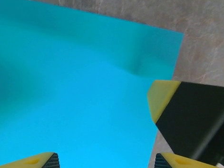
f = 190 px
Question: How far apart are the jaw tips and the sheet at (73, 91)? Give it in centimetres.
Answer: 5.7 centimetres

